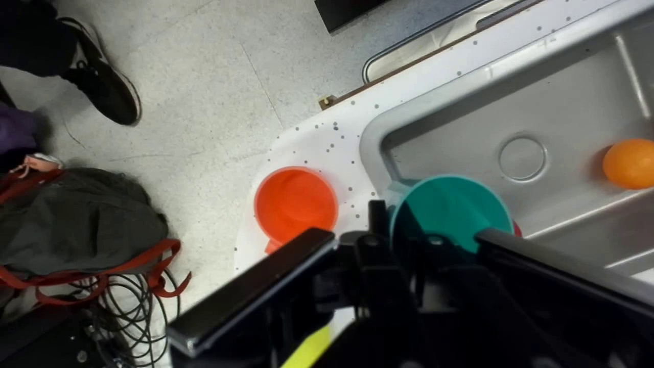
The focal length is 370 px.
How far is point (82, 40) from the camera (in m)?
0.743
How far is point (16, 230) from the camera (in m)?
0.610
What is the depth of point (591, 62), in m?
0.309
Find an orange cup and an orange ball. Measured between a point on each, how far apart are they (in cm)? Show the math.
Orange cup: at (296, 203), depth ~ 28.8 cm
Orange ball: at (627, 164), depth ~ 28.9 cm
Gap in the image plane ~ 25.7 cm
Depth gap = 28.9 - 28.8 = 0.1 cm
Distance = sqrt(gap in the image plane**2 + depth gap**2) = sqrt(25.7**2 + 0.1**2) = 25.7 cm
